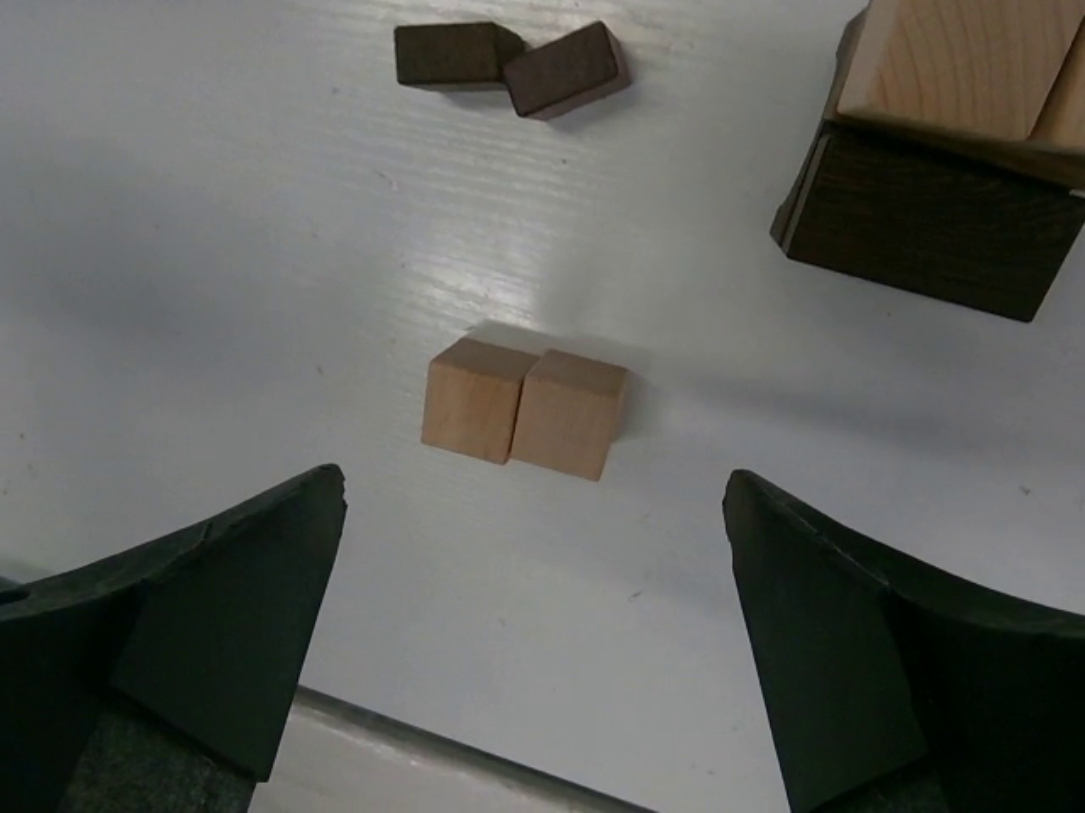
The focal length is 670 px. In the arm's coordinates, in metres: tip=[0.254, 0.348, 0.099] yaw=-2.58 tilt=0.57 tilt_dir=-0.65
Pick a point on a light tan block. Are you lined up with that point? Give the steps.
Light tan block: at (477, 380)
Where the gripper would land: (584, 398)
Gap right in the picture ~ -0.033 m
Gap up in the picture ~ 0.003 m
Picture right, in the arm's axes = (cos(yaw), sin(yaw)) = (cos(-2.58), sin(-2.58)) = (-0.846, -0.533)
Picture up, in the arm's axes = (-sin(yaw), cos(yaw)) = (0.533, -0.846)
Move = gap right * picture right + gap up * picture up = -0.033 * (-0.846, -0.533) + 0.003 * (0.533, -0.846) = (0.030, 0.015) m
Goal = tip + move = (0.254, 0.348) + (0.030, 0.015) = (0.284, 0.363) m
Length of the move = sqrt(0.030**2 + 0.015**2) = 0.034 m
Lined up (within 0.02 m)? 0.034 >= 0.02, so no
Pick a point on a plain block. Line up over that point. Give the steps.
Plain block: at (951, 66)
Where the gripper would land: (584, 398)
Gap right in the picture ~ 0.077 m
Gap up in the picture ~ 0.084 m
Picture right, in the arm's axes = (cos(yaw), sin(yaw)) = (cos(-2.58), sin(-2.58)) = (-0.846, -0.533)
Picture up, in the arm's axes = (-sin(yaw), cos(yaw)) = (0.533, -0.846)
Move = gap right * picture right + gap up * picture up = 0.077 * (-0.846, -0.533) + 0.084 * (0.533, -0.846) = (-0.020, -0.112) m
Goal = tip + move = (0.254, 0.348) + (-0.020, -0.112) = (0.234, 0.236) m
Length of the move = sqrt((-0.020)**2 + (-0.112)**2) = 0.114 m
Lined up before the move (within 0.02 m)? 0.114 >= 0.02, so no
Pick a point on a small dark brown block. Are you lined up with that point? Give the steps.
Small dark brown block: at (573, 71)
Where the gripper would land: (584, 398)
Gap right in the picture ~ -0.002 m
Gap up in the picture ~ 0.090 m
Picture right, in the arm's axes = (cos(yaw), sin(yaw)) = (cos(-2.58), sin(-2.58)) = (-0.846, -0.533)
Picture up, in the arm's axes = (-sin(yaw), cos(yaw)) = (0.533, -0.846)
Move = gap right * picture right + gap up * picture up = -0.002 * (-0.846, -0.533) + 0.090 * (0.533, -0.846) = (0.050, -0.075) m
Goal = tip + move = (0.254, 0.348) + (0.050, -0.075) = (0.304, 0.273) m
Length of the move = sqrt(0.050**2 + (-0.075)**2) = 0.090 m
Lined up (within 0.02 m)? 0.090 >= 0.02, so no
